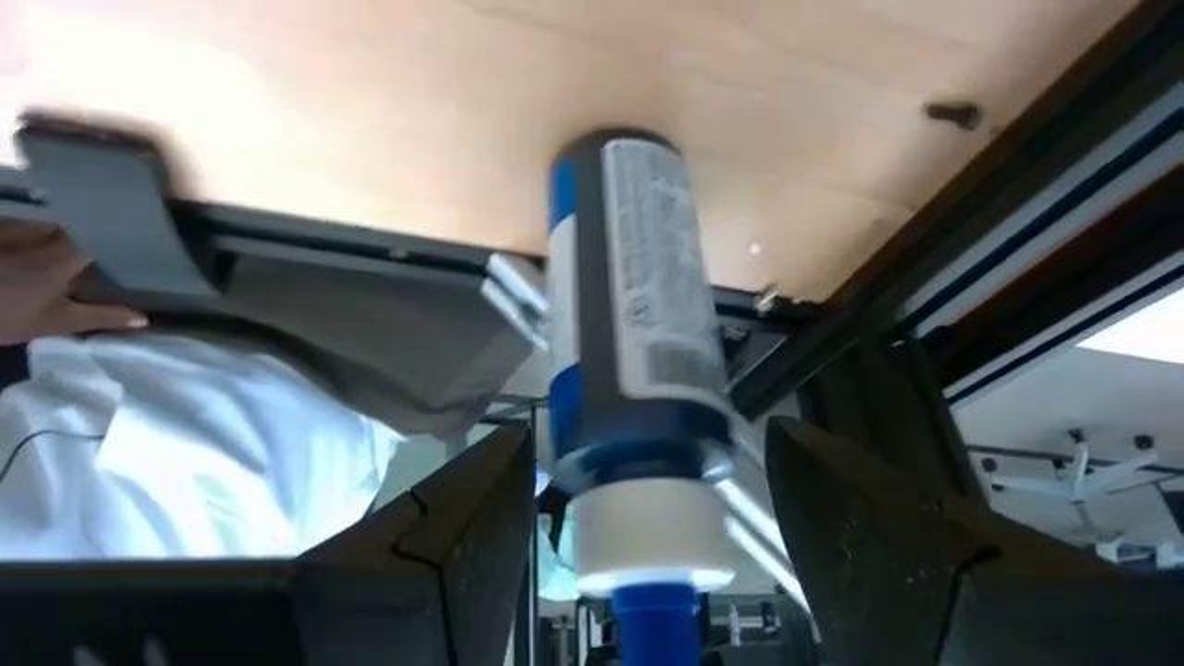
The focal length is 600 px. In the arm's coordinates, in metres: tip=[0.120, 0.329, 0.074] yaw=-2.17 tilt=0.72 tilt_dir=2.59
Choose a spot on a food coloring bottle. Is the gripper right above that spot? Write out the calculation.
Food coloring bottle: pixel (629, 317)
Where the gripper would land: (629, 149)
Offset right in the picture: about -0.004 m
Offset up in the picture: about 0.012 m (measured parallel to the ground, though from here the point appears below the landing spot)
Picture right, in the arm's axes = (cos(yaw), sin(yaw)) = (cos(-2.17), sin(-2.17)) = (-0.564, -0.826)
Picture up, in the arm's axes = (-sin(yaw), cos(yaw)) = (0.826, -0.564)
Move = offset right * picture right + offset up * picture up = -0.004 * (-0.564, -0.826) + 0.012 * (0.826, -0.564) = (0.012, -0.003) m
Target = tip + move = (0.120, 0.329) + (0.012, -0.003) = (0.132, 0.326) m
Length of the move = sqrt(0.012^2 + (-0.003)^2) = 0.012 m
Lined up (within 0.02 m)? 0.012 < 0.02, so yes
